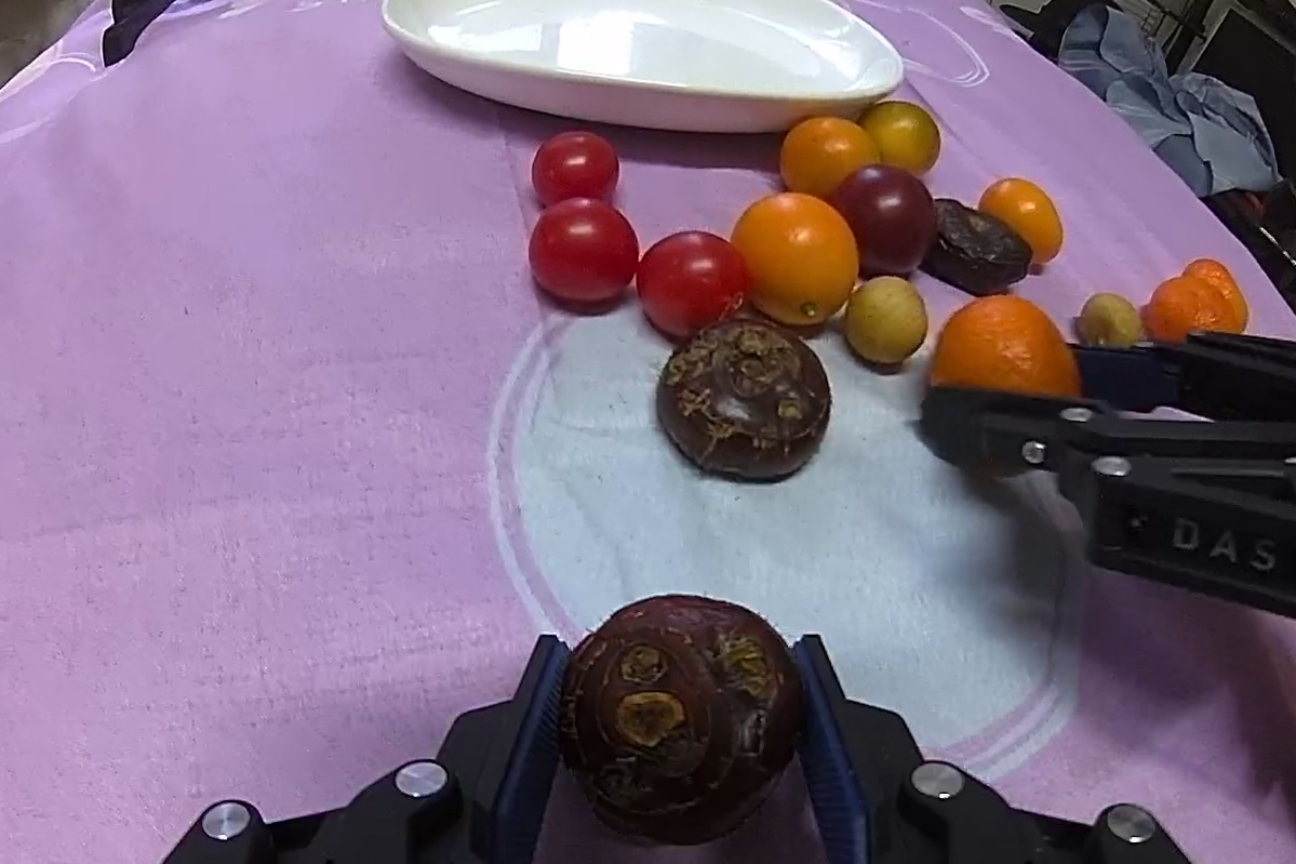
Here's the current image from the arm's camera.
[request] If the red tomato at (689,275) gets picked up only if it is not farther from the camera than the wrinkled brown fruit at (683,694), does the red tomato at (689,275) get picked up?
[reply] No
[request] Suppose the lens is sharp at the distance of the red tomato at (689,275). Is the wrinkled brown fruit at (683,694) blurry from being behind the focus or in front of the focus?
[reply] In front of the focus
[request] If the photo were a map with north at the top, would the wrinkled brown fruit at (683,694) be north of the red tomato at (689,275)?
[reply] No
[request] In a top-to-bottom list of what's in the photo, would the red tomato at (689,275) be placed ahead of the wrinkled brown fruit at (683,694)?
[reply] Yes
